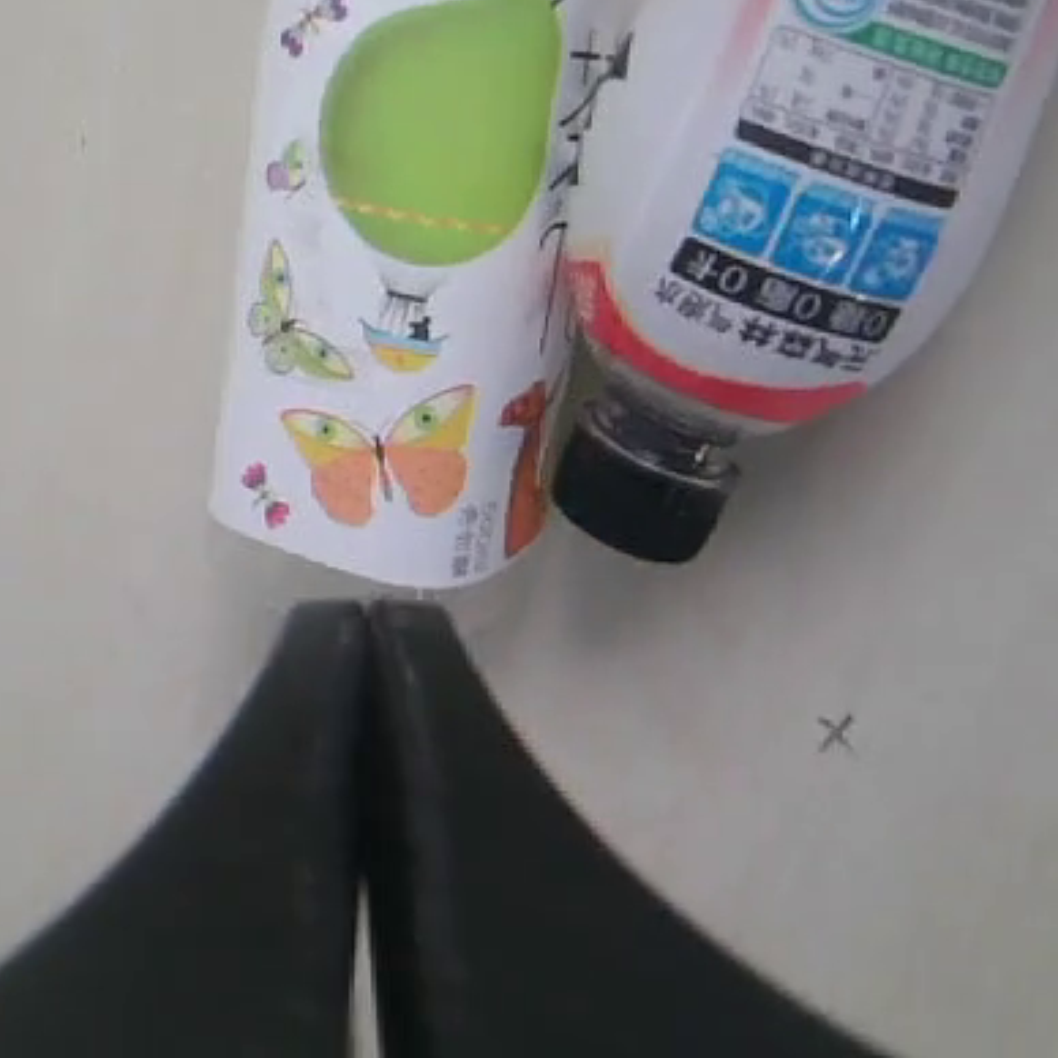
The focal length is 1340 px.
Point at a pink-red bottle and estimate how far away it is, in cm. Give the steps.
Pixel: (835, 107)
Edge pixels: (631, 45), (1009, 194)
Apparent span = sqrt((1009 - 631)^2 + (194 - 45)^2) = 406 px
Real span ≈ 6.1 cm
Distance from the camera = focal length * real span / apparent span = 1340 * 6.1 / 406 = 20.1 cm
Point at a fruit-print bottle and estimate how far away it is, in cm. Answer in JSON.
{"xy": [413, 295], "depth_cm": 23.2}
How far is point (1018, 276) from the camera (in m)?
0.241
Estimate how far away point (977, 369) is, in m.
0.247
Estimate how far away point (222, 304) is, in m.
0.324
